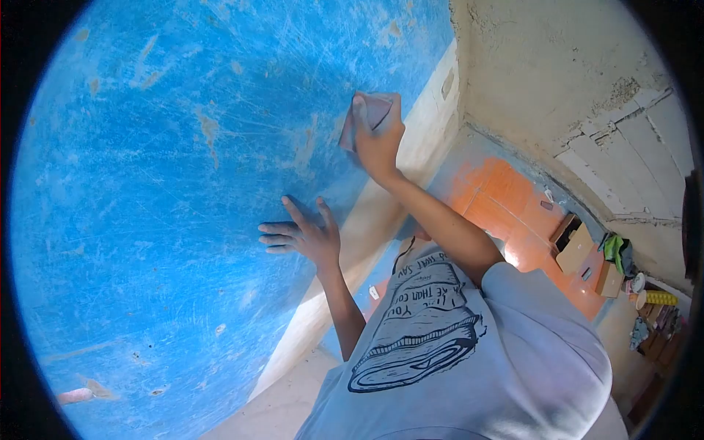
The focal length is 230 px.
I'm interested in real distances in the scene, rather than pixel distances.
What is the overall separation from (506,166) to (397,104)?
4.417ft

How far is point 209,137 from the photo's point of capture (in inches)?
6.72

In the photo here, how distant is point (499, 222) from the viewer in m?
1.27

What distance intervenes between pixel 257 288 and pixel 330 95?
0.38 m

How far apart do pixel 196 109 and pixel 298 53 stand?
0.409 ft

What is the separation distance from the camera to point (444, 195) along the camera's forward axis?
1.40 meters

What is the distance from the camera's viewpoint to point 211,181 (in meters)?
0.20

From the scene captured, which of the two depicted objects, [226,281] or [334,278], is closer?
[226,281]

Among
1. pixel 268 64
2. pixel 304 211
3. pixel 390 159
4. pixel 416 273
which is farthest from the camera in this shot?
pixel 416 273

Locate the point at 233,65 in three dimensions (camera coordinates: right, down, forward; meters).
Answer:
(-0.110, -0.145, 0.141)

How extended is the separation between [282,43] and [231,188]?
17.3 centimetres

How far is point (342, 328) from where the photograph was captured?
431mm

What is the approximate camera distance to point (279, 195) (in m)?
0.32

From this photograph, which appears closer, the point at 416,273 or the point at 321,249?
the point at 321,249

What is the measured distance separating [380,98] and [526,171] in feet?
4.54

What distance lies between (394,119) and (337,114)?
0.283 ft

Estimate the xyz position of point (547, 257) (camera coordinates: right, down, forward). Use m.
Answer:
(1.302, 0.207, 1.114)

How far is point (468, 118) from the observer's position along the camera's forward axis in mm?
1182

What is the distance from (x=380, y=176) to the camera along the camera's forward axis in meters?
0.34

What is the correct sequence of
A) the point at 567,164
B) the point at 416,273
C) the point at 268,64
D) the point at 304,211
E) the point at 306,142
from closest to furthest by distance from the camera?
the point at 268,64, the point at 306,142, the point at 304,211, the point at 416,273, the point at 567,164

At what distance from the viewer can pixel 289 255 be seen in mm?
461

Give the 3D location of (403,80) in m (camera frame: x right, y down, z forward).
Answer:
(0.099, -0.306, 0.393)
